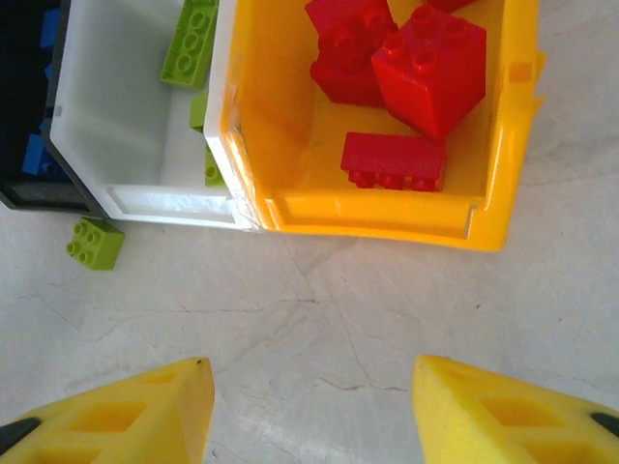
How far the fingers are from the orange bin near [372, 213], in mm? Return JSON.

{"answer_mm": 101}

